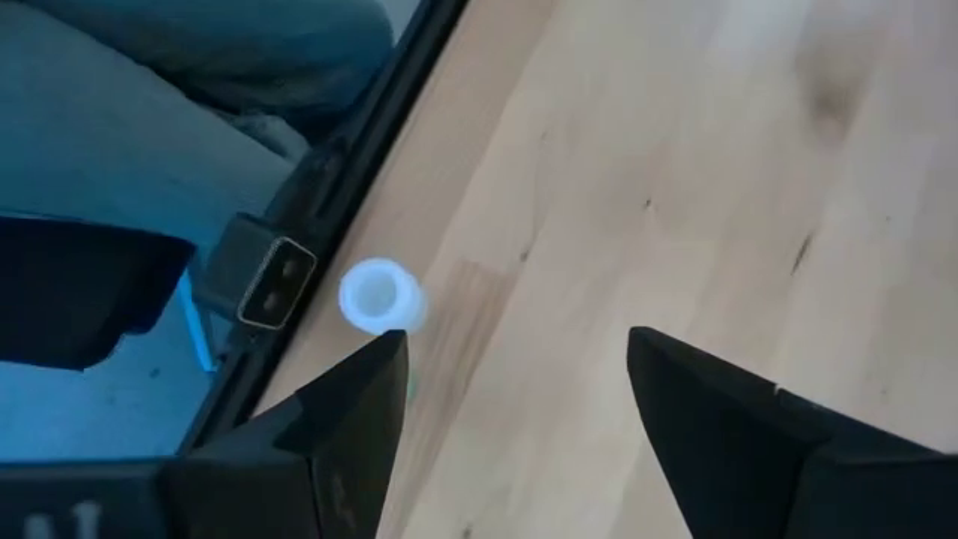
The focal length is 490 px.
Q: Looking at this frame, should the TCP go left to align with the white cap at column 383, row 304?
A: yes
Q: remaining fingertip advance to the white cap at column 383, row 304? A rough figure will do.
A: about 4 inches
